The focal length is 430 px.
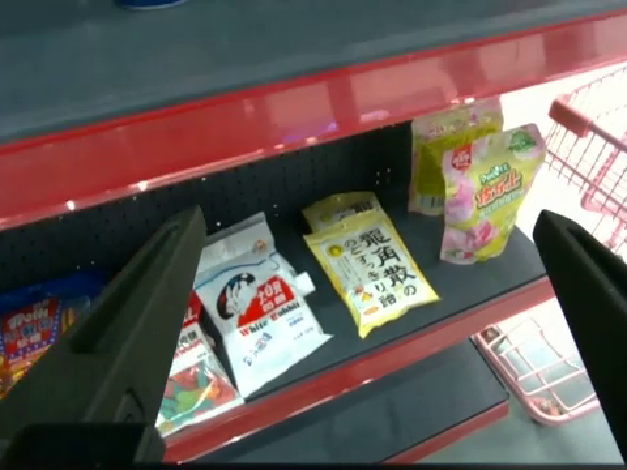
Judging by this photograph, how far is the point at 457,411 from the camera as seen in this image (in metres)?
0.893

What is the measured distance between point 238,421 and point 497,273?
431mm

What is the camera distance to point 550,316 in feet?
3.784

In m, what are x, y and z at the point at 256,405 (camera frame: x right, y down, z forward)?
(-0.072, 0.217, 0.545)

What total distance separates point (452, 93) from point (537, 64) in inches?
2.88

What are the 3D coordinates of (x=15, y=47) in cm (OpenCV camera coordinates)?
(-20.4, -12.9, 30.8)

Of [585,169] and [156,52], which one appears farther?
[585,169]

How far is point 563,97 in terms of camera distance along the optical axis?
604 mm

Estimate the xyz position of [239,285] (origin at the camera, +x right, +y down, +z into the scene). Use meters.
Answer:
(-0.103, 0.071, 0.603)

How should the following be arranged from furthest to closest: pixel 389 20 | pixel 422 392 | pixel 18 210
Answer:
pixel 422 392 → pixel 389 20 → pixel 18 210

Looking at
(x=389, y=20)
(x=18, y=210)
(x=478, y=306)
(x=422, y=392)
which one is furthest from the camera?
(x=422, y=392)

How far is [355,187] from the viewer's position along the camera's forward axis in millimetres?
770

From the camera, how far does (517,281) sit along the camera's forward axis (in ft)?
2.100

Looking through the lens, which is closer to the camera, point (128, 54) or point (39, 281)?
point (128, 54)

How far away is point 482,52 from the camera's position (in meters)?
0.284

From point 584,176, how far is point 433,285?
0.269 meters

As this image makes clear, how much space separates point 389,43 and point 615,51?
7.69 inches

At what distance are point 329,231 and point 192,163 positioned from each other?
447 millimetres

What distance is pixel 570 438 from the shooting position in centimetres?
94.9

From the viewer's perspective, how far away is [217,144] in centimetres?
25.3

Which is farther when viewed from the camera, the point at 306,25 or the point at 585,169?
the point at 585,169

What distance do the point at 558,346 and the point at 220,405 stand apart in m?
0.955

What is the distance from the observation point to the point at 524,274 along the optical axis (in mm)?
647
